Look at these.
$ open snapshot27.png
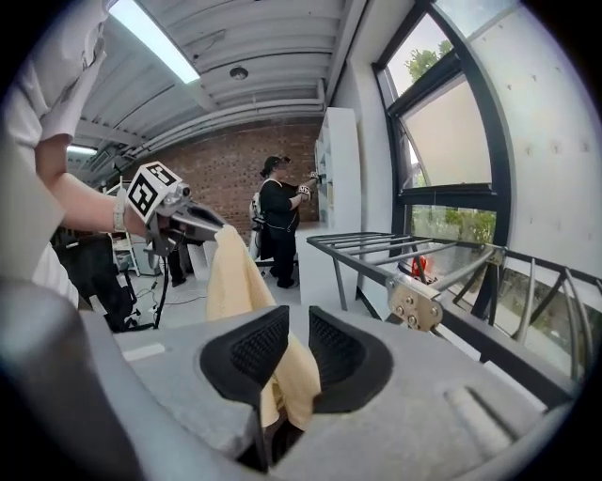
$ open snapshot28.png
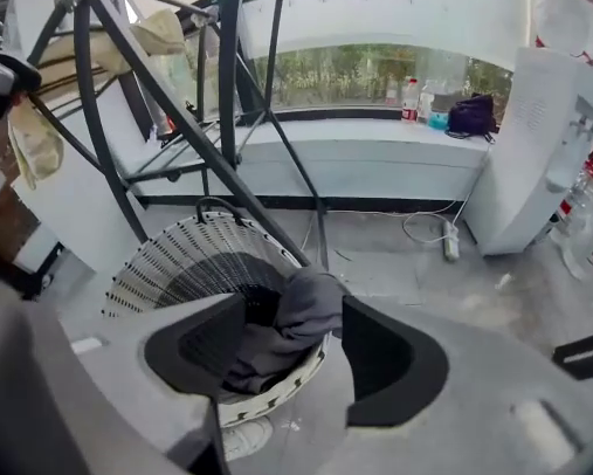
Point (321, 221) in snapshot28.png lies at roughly 82cm from the camera.
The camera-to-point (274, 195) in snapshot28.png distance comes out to 91cm.
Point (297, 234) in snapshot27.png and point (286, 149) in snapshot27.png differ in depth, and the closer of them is point (297, 234) in snapshot27.png.
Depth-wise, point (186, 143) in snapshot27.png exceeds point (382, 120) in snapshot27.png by 115cm.
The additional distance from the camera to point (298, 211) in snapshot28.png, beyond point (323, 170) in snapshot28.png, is 22cm.
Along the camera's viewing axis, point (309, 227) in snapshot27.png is 168cm out.
